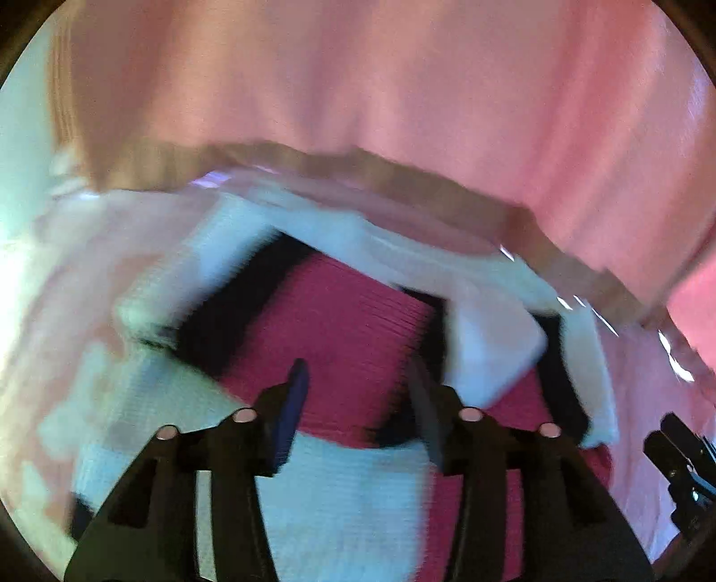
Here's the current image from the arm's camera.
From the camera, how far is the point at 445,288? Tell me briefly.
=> Roughly 0.265 m.
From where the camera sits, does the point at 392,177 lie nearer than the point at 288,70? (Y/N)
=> N
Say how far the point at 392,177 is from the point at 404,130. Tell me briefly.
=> Approximately 0.063 m.
